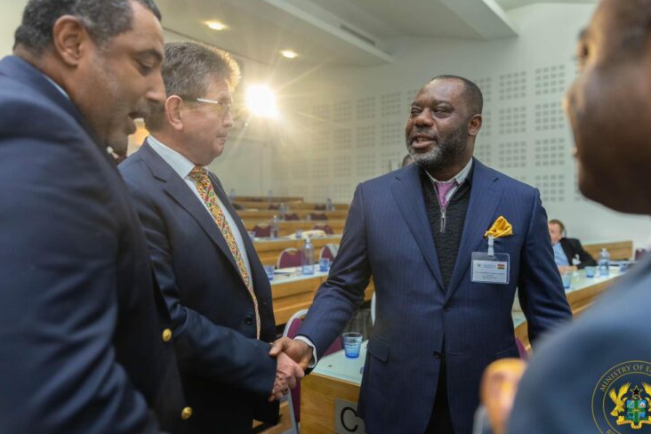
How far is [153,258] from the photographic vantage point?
4.00 ft

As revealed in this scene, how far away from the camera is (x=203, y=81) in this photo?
147cm

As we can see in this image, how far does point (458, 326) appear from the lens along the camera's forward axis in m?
1.43

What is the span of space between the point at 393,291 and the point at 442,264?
19cm

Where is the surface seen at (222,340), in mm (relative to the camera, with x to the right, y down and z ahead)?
(-284, 340, 1259)

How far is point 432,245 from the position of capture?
1507 millimetres

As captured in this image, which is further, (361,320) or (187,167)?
(361,320)

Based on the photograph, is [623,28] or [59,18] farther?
[59,18]

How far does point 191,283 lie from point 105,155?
59cm

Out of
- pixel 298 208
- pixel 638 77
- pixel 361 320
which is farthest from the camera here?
pixel 298 208

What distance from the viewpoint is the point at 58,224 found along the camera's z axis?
0.65m

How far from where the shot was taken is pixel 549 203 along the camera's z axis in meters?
9.22

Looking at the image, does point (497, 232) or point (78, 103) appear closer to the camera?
point (78, 103)

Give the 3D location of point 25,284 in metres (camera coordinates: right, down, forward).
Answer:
(-0.40, 0.09, 0.61)

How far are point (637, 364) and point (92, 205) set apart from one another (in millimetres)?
713

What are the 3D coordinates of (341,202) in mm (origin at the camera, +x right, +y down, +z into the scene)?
(449, -403, 12477)

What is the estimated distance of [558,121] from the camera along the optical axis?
29.7 ft

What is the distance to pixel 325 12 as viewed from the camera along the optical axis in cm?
947

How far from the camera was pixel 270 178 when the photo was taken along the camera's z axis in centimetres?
1387

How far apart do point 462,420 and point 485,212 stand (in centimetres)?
66

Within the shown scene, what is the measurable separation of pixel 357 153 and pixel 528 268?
35.1ft

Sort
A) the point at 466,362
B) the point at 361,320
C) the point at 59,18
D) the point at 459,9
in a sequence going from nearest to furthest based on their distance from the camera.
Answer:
the point at 59,18 < the point at 466,362 < the point at 361,320 < the point at 459,9
